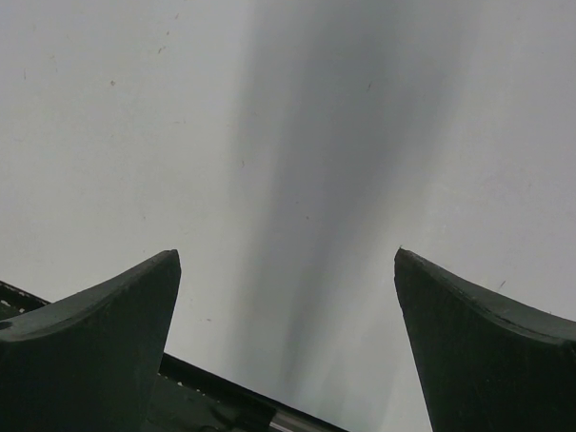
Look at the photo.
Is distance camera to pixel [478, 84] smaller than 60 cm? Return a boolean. True
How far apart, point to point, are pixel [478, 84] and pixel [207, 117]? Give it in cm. 20.8 cm
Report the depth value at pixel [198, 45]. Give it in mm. 304 mm from the camera.
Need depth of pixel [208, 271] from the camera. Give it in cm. That's 34.4 cm.
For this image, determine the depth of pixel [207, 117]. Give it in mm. About 314 mm.
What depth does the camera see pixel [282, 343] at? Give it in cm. Approximately 33.7 cm.
